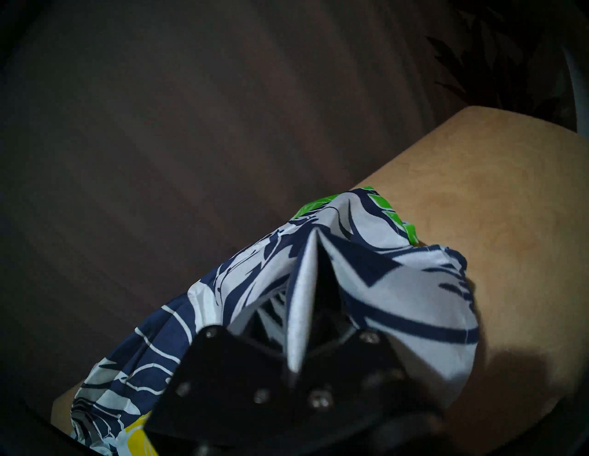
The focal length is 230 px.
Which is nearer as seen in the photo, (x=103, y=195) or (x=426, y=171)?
(x=426, y=171)

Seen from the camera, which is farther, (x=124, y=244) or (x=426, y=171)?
(x=124, y=244)

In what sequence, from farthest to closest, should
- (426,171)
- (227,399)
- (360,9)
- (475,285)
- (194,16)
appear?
(360,9) > (194,16) > (426,171) > (475,285) > (227,399)

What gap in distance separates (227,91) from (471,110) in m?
0.626

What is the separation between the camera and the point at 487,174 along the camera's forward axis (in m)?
0.209

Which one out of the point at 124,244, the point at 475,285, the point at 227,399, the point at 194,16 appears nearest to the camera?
the point at 227,399

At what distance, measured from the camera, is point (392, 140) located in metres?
0.857

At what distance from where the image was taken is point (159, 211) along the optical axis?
2.530 feet

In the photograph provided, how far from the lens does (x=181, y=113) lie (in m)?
0.644

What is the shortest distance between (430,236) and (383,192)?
97mm

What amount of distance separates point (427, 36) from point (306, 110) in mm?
518

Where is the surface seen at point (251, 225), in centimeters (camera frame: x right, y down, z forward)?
(-15.7, -0.3, 87.9)

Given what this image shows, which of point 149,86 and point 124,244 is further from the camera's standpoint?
point 124,244

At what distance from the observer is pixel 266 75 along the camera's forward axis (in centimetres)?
64.2

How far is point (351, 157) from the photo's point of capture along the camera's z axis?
0.843 metres

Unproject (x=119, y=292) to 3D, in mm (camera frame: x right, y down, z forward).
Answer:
(-723, 276, 848)

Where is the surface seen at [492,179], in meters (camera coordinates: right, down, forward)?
(0.210, -0.049, 0.201)

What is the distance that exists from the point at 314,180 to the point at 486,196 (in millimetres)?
680

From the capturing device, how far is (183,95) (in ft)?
2.035

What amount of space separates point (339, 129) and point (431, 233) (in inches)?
26.64

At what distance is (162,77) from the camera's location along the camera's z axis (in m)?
0.583

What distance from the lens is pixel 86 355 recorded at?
918 millimetres

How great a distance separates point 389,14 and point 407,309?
3.276 ft
